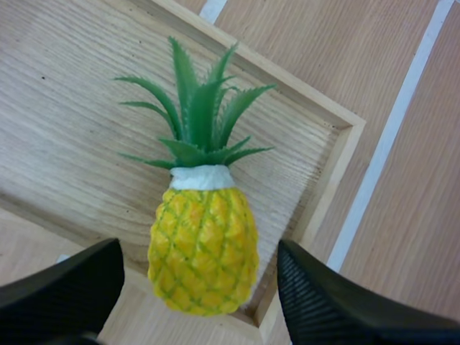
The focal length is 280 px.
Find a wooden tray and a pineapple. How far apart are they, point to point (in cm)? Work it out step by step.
Wooden tray: pixel (338, 180), depth: about 18.1 cm
Pineapple: pixel (204, 230), depth: about 12.3 cm
Difference in the image plane: about 8.4 cm
Depth difference = 18.1 - 12.3 = 5.8 cm
Straight-line distance = sqrt(difference in the image plane^2 + depth difference^2) = sqrt(8.4^2 + 5.8^2) = 10.2 cm
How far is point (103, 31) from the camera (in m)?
0.172
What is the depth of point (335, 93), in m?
0.209
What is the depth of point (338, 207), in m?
0.206
